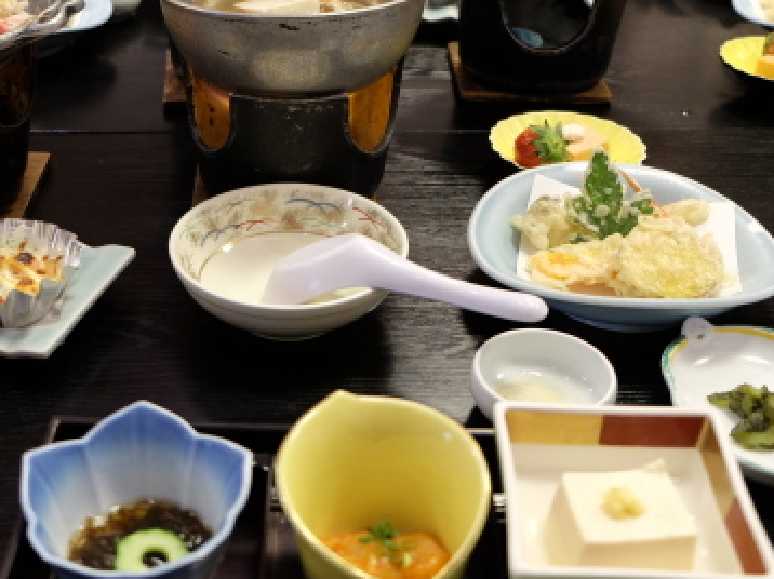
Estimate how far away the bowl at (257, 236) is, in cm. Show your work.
Edges: (167, 249), (409, 249)
Physical size: about 14.6 cm
Size in the image = 409 - 167 = 242 px
Focal length: about 1040 px
Depth = focal length * physical size / size in the image = 1040 * 14.6 / 242 = 62.7 cm
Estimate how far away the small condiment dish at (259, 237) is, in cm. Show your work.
Edges: (168, 254), (409, 254)
Physical size: about 14.6 cm
Size in the image = 409 - 168 = 241 px
Depth = focal length * physical size / size in the image = 1040 * 14.6 / 241 = 63.0 cm
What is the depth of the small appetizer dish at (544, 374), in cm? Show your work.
Edges: (470, 383), (612, 365)
Physical size: about 6.9 cm
Size in the image = sqrt((612 - 470)^2 + (383 - 365)^2) = 143 px
Depth = focal length * physical size / size in the image = 1040 * 6.9 / 143 = 50.2 cm
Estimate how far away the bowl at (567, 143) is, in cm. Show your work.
Edges: (489, 142), (639, 136)
Physical size: about 10.3 cm
Size in the image = sqrt((639 - 489)^2 + (142 - 136)^2) = 150 px
Depth = focal length * physical size / size in the image = 1040 * 10.3 / 150 = 71.4 cm
